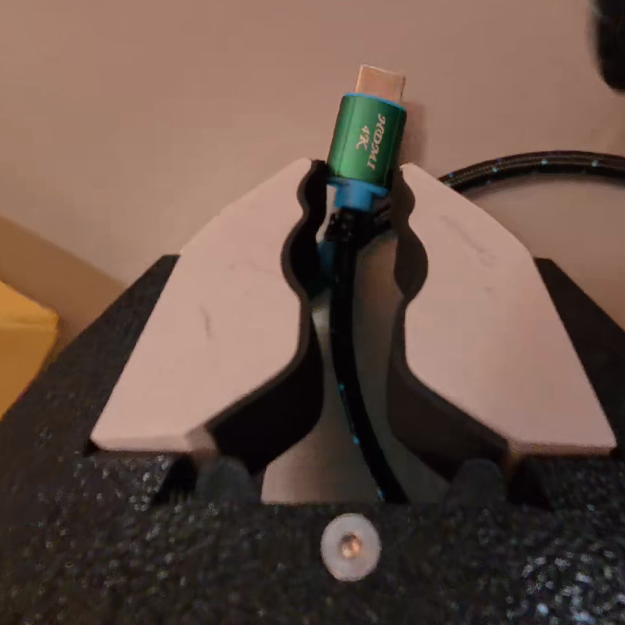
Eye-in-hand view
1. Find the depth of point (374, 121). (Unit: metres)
0.127
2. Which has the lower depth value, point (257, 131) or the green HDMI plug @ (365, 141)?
green HDMI plug @ (365, 141)
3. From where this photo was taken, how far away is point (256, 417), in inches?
2.8
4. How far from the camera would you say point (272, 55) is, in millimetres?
159
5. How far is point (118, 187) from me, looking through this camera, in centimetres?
17.4
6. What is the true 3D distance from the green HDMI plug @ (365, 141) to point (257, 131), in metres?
0.050
